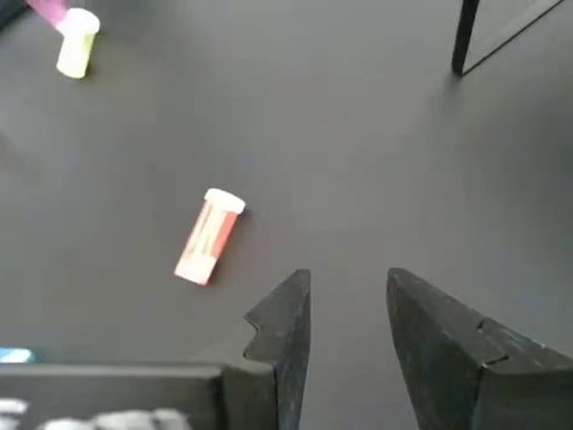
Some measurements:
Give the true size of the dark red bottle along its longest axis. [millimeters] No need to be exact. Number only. 63
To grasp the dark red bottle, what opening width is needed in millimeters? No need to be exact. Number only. 24
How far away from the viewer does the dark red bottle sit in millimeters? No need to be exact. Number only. 262
